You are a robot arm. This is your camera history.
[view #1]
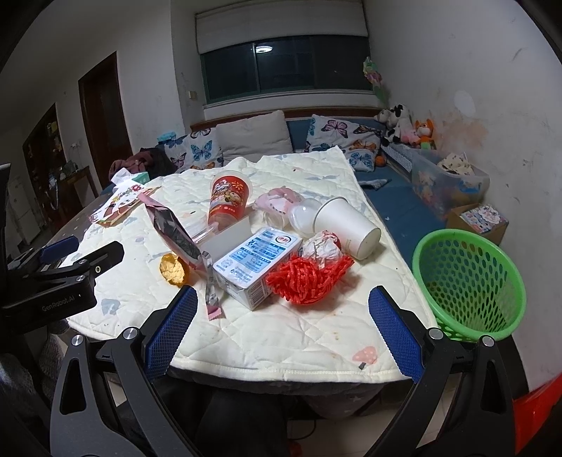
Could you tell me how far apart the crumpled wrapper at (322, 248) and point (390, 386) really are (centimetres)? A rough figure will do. 37 cm
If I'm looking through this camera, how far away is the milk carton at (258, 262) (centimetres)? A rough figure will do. 25 cm
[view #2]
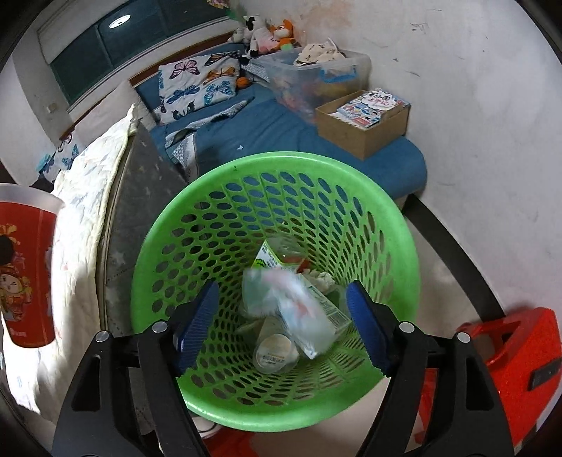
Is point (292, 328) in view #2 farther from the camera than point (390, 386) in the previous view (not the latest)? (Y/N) N
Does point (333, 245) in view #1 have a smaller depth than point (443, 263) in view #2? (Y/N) Y
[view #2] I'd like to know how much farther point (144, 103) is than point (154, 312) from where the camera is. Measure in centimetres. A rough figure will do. 96 cm
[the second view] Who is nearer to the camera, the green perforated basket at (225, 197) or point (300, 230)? the green perforated basket at (225, 197)
